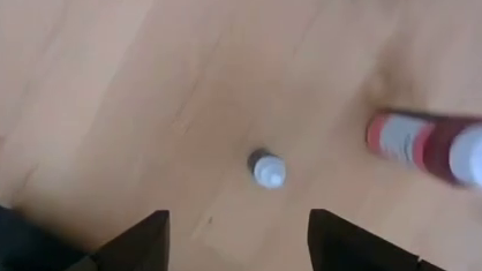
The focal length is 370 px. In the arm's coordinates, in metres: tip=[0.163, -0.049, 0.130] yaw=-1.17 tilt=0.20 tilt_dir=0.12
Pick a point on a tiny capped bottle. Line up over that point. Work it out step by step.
Tiny capped bottle: at (266, 167)
Going straight down, the gripper lands at: (197, 156)
Error right in the picture ≈ 0.042 m
Error up in the picture ≈ -0.004 m
Picture right, in the arm's axes = (cos(yaw), sin(yaw)) = (cos(-1.17), sin(-1.17)) = (0.390, -0.921)
Picture up, in the arm's axes = (-sin(yaw), cos(yaw)) = (0.921, 0.390)
Move = error right * picture right + error up * picture up = 0.042 * (0.390, -0.921) + (-0.004) * (0.921, 0.390) = (0.013, -0.040) m
Target = tip + move = (0.163, -0.049) + (0.013, -0.040) = (0.176, -0.089) m
Length of the move = sqrt(0.013^2 + (-0.040)^2) = 0.042 m
Lined up before moving (within 0.02 m)? 0.042 >= 0.02, so no
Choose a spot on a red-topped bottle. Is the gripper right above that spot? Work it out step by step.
Red-topped bottle: at (454, 149)
Going straight down, the gripper lands at: (197, 156)
Error right in the picture ≈ 0.112 m
Error up in the picture ≈ 0.015 m
Picture right, in the arm's axes = (cos(yaw), sin(yaw)) = (cos(-1.17), sin(-1.17)) = (0.390, -0.921)
Picture up, in the arm's axes = (-sin(yaw), cos(yaw)) = (0.921, 0.390)
Move = error right * picture right + error up * picture up = 0.112 * (0.390, -0.921) + 0.015 * (0.921, 0.390) = (0.057, -0.097) m
Target = tip + move = (0.163, -0.049) + (0.057, -0.097) = (0.220, -0.146) m
Length of the move = sqrt(0.057^2 + (-0.097)^2) = 0.113 m
Lined up (within 0.02 m)? 0.113 >= 0.02, so no
